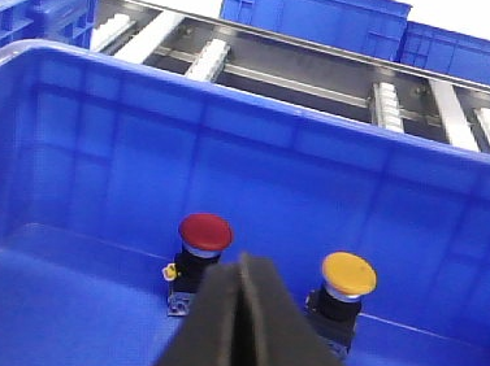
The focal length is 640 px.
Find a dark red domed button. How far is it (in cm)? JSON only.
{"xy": [203, 230], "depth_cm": 45.4}
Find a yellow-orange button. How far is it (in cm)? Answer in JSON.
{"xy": [345, 271], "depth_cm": 43.8}
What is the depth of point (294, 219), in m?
0.492
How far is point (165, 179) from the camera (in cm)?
49.7
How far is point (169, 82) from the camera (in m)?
0.463
